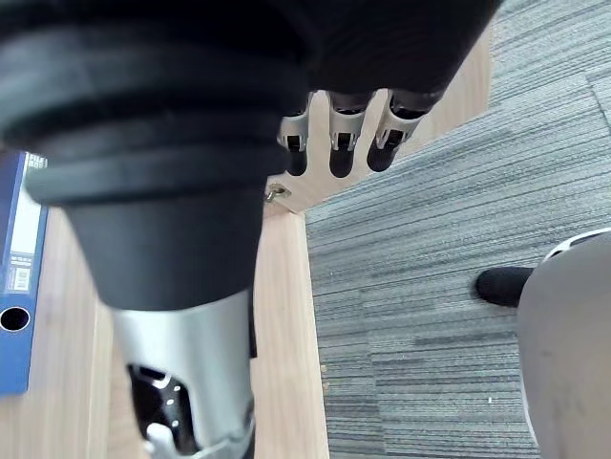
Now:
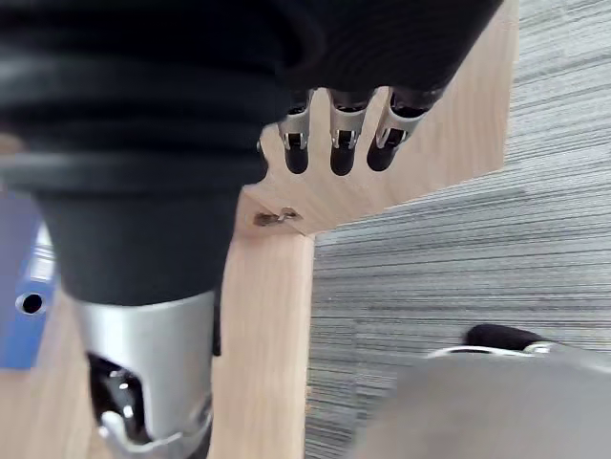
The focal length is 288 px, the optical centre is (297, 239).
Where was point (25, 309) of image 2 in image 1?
[4, 325]
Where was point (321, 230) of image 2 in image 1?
[310, 207]
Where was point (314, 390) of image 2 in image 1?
[329, 368]
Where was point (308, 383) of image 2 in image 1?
[322, 362]
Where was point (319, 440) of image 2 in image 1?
[341, 416]
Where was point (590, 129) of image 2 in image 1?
[565, 59]
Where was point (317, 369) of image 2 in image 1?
[329, 346]
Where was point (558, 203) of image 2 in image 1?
[544, 137]
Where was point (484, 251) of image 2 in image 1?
[479, 198]
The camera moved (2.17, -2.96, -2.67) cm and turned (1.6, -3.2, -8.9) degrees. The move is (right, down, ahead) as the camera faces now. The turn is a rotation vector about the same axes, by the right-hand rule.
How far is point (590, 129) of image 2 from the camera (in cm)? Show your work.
Match in image 1: (565, 59)
Lens distortion: too large to triangulate
Depth by eye ≈ 52.0 cm
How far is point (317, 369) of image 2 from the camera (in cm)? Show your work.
Match in image 1: (329, 346)
Lens distortion: small
With the camera's turn undone = (329, 346) rotated by (-1.6, 3.2, 8.9) degrees = (328, 361)
Parallax in x = 328 − 317 = 11 px
Pixels from centre = 328 − 297 = 31 px
Depth = (focal length × move right − pixels from centre × move ahead) ÷ parallax = (288 × 2.17 − 31 × (-2.67)) ÷ 11 = (624.96 − (-82.77)) ÷ 11 = 707.73 ÷ 11 = 64.3 cm
